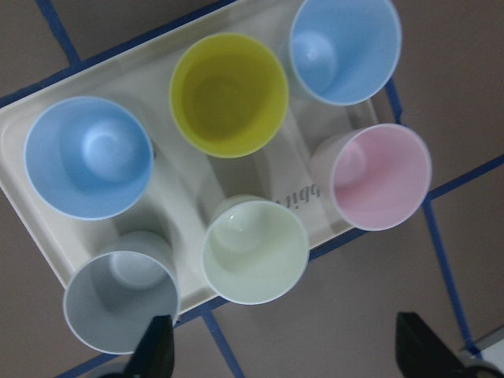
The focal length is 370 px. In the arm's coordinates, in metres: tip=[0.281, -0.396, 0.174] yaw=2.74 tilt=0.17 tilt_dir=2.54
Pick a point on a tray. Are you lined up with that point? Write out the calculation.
Tray: at (191, 181)
Spot straight below the gripper: (238, 229)
Offset right in the image ≈ -0.038 m
Offset up in the image ≈ 0.043 m
Image right, in the arm's axes = (cos(yaw), sin(yaw)) = (cos(2.74), sin(2.74)) = (-0.920, 0.391)
Image up, in the arm's axes = (-sin(yaw), cos(yaw)) = (-0.391, -0.920)
Move = offset right × image right + offset up × image up = -0.038 × (-0.920, 0.391) + 0.043 × (-0.391, -0.920) = (0.018, -0.054) m
New position = tip + move = (0.281, -0.396) + (0.018, -0.054) = (0.299, -0.450) m
Length of the move = √(0.018² + (-0.054)²) = 0.057 m
Lined up (within 0.02 m)? 0.057 ≥ 0.02, so no
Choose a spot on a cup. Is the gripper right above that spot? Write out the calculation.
Cup: at (228, 84)
Spot straight below the gripper: (238, 229)
Offset right in the image ≈ -0.006 m
Offset up in the image ≈ 0.121 m
Image right, in the arm's axes = (cos(yaw), sin(yaw)) = (cos(2.74), sin(2.74)) = (-0.920, 0.391)
Image up, in the arm's axes = (-sin(yaw), cos(yaw)) = (-0.391, -0.920)
Move = offset right × image right + offset up × image up = -0.006 × (-0.920, 0.391) + 0.121 × (-0.391, -0.920) = (-0.042, -0.114) m
New position = tip + move = (0.281, -0.396) + (-0.042, -0.114) = (0.239, -0.510) m
Length of the move = √((-0.042)² + (-0.114)²) = 0.121 m
Lined up (within 0.02 m)? 0.121 ≥ 0.02, so no
